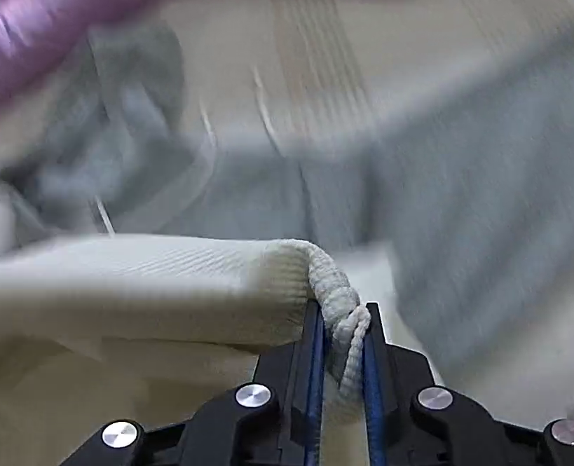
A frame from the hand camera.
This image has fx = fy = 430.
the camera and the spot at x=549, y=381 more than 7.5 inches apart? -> yes
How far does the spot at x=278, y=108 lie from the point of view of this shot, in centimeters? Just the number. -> 40.8
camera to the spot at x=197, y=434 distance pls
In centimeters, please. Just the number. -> 6.8
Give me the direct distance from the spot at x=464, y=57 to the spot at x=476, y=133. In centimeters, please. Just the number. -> 9.1
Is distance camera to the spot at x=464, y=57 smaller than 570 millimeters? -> yes
